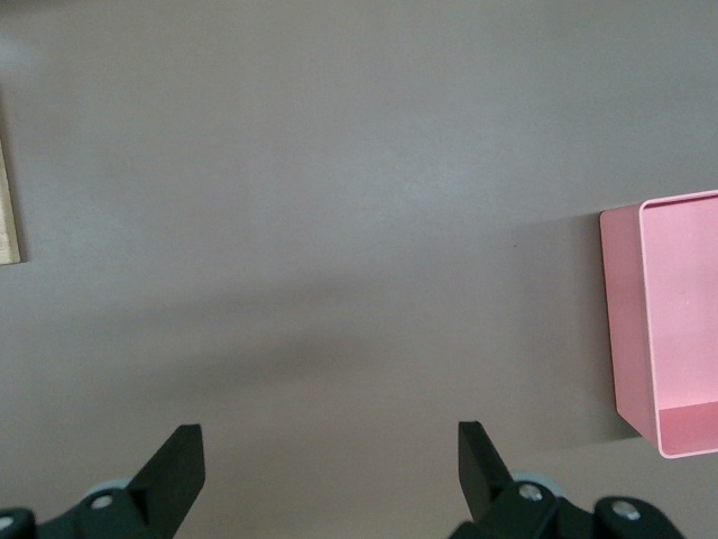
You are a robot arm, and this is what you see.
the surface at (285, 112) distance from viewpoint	59cm
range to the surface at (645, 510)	9cm
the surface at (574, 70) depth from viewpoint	59cm
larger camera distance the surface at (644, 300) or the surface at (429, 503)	the surface at (429, 503)
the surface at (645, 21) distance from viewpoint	58cm
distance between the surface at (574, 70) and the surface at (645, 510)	63cm
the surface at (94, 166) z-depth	59cm
